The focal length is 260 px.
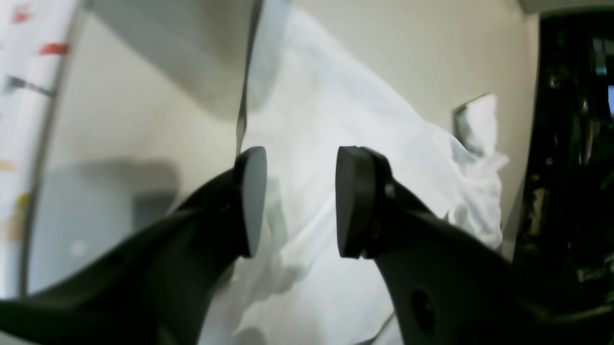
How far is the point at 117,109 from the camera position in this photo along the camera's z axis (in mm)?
167

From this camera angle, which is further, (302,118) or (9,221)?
(302,118)

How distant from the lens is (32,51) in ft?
0.47

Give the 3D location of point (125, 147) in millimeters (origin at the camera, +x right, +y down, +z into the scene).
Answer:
(-123, -18, 171)

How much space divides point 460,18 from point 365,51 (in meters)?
0.22

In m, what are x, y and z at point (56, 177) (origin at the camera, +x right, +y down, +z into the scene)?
(-0.152, 0.001, 0.153)

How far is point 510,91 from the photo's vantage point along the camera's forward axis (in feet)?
1.69

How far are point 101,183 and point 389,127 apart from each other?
282 mm

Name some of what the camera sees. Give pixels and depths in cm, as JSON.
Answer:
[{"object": "t-shirt", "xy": [336, 120], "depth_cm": 27.0}]

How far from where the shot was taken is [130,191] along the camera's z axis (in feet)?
0.57

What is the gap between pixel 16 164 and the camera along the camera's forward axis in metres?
0.14

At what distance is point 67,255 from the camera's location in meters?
0.16

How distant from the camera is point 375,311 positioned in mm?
332

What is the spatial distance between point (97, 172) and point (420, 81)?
1.174 feet

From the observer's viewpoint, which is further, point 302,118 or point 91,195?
point 302,118

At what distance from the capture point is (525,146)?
23.37 inches

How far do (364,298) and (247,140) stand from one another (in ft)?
0.77
